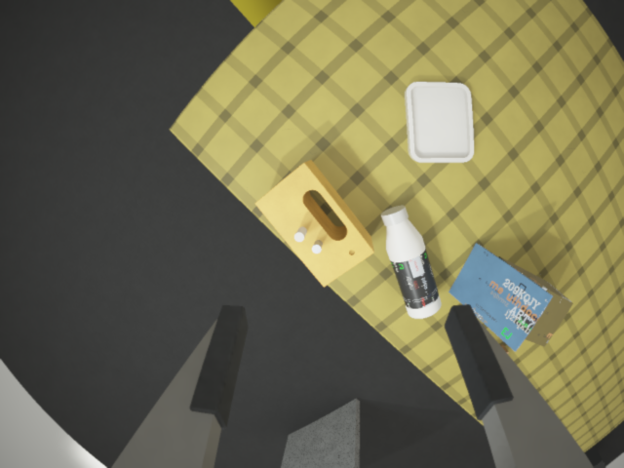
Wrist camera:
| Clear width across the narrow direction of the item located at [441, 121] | 70 mm |
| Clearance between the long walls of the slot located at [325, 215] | 21 mm |
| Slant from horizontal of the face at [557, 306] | 0 deg |
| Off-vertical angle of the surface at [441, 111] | 90 deg |
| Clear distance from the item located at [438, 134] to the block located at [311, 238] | 98 mm |
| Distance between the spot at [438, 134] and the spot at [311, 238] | 195 mm |
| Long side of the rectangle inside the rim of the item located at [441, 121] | 86 mm |
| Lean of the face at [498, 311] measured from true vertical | 30 deg |
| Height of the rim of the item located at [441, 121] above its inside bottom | 9 mm |
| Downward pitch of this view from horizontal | 72 deg |
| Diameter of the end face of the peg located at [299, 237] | 10 mm |
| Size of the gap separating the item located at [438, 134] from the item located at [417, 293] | 54 mm |
